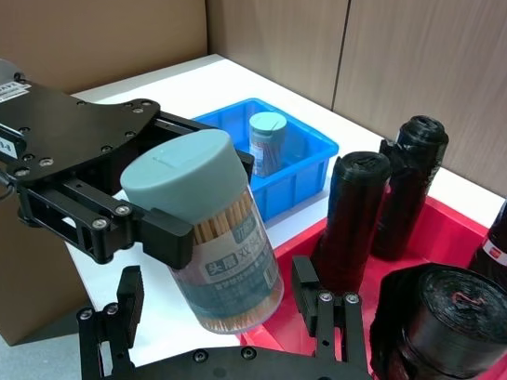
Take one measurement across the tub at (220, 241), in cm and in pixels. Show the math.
Physical span: about 9.0 cm
Opposite edges: (165, 141), (257, 324)
Span in the image = sqrt((257 - 165)^2 + (324 - 141)^2) = 205 px
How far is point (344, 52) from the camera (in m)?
0.601
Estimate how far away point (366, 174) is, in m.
0.269
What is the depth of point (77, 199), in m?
0.144
